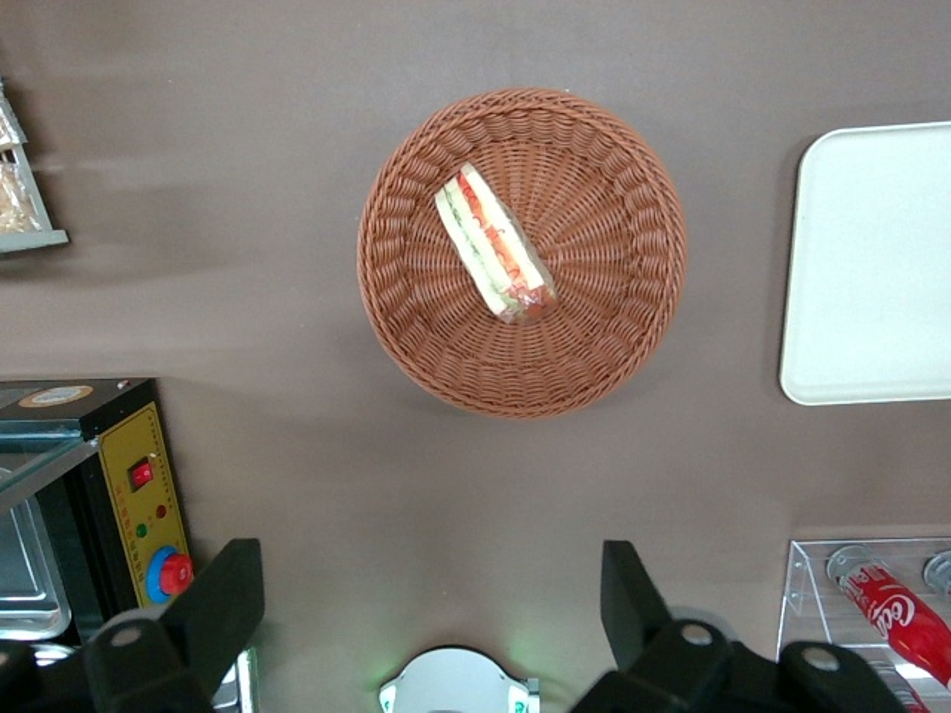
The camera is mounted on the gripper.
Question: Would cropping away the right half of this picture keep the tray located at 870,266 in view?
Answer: no

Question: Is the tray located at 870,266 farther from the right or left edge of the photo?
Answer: left

